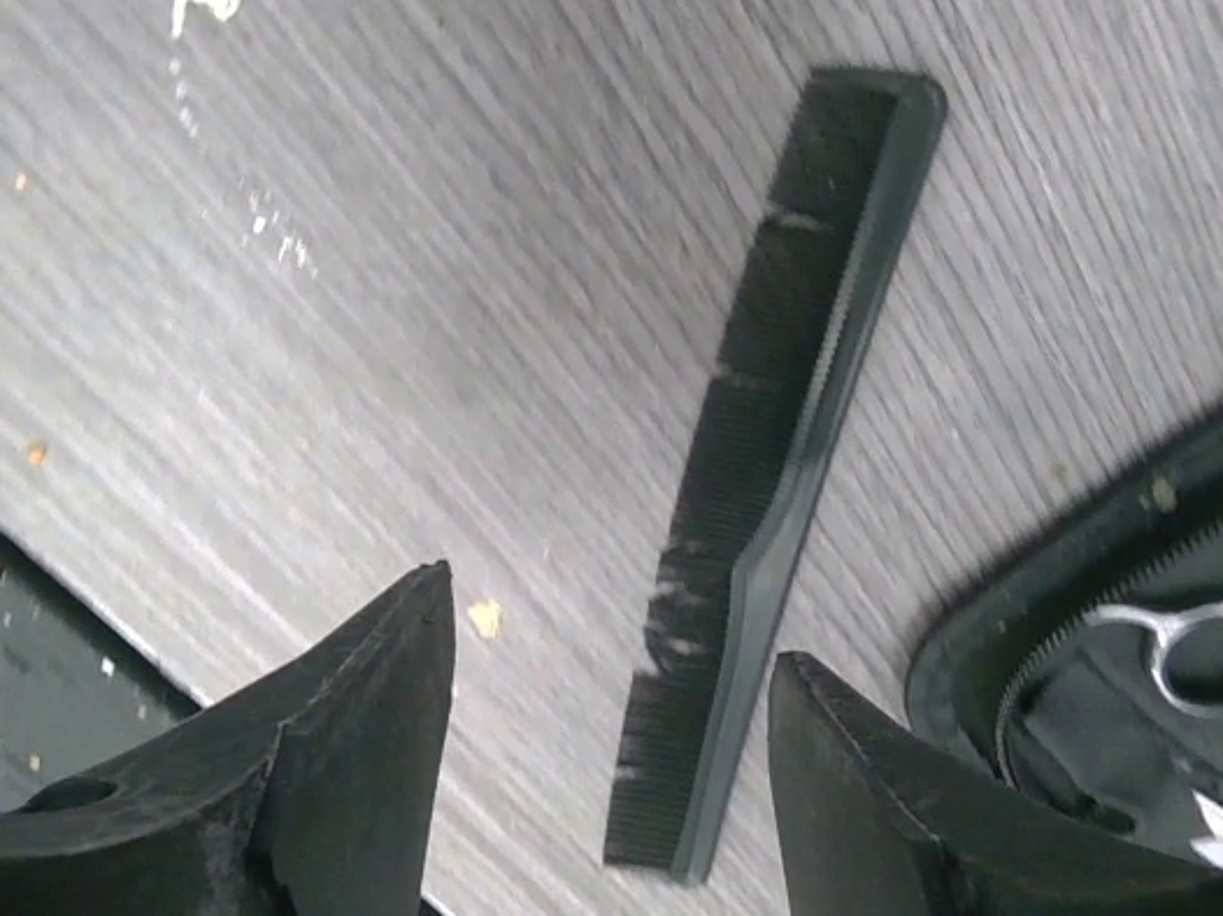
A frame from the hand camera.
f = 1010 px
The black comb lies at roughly 146 millimetres from the camera.
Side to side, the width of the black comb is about 24 millimetres.
